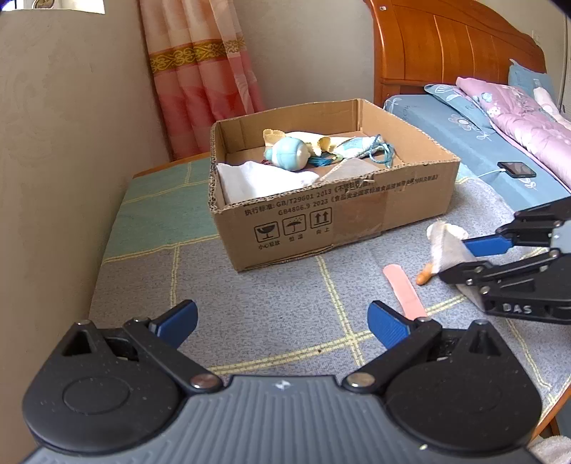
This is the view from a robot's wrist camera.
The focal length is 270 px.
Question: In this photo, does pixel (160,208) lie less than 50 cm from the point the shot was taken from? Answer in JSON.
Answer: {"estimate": true}

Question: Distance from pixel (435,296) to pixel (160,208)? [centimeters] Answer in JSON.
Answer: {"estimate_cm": 35.9}

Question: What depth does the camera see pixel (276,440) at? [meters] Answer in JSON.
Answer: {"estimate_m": 0.041}

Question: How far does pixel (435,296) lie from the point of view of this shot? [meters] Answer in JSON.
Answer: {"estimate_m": 0.211}

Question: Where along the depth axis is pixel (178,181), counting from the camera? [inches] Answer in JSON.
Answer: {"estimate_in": 15.6}

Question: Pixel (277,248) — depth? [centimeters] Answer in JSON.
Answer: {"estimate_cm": 24.4}

